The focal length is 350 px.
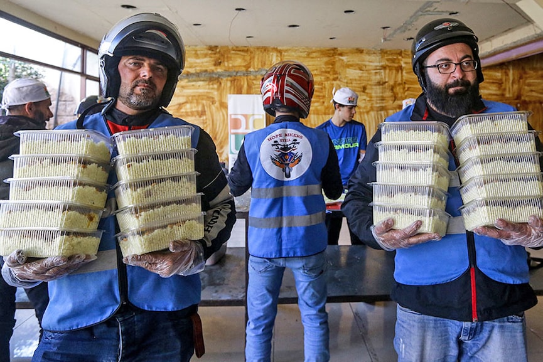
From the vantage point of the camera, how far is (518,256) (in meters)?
1.13

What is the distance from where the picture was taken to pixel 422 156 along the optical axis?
3.37 feet

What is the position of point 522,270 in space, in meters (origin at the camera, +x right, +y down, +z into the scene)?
(0.81, 0.29, 1.12)

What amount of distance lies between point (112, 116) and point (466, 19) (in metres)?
6.08

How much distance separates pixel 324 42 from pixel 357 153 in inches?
161

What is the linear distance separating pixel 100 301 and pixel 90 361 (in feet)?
0.58

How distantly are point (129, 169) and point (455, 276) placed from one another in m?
1.05

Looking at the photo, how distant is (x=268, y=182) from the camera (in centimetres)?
175

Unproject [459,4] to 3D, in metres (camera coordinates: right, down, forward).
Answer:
(2.59, -2.44, 4.82)

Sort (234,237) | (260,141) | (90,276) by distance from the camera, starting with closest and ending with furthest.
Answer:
(90,276) → (260,141) → (234,237)

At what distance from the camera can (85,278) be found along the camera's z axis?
1.00 m

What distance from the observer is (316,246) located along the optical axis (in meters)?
1.77

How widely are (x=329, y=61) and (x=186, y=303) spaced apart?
22.5 feet

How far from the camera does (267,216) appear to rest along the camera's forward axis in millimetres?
1753

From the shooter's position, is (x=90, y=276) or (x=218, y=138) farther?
(x=218, y=138)

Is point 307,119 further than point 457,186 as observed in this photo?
Yes

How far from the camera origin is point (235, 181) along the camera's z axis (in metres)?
1.89

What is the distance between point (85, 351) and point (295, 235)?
3.27 ft

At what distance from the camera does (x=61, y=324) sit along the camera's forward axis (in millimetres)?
996

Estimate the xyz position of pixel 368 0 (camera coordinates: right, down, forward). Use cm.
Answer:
(131, -245, 474)

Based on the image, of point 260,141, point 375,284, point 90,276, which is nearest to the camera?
point 90,276

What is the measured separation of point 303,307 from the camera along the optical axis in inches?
71.6

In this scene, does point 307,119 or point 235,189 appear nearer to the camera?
point 235,189
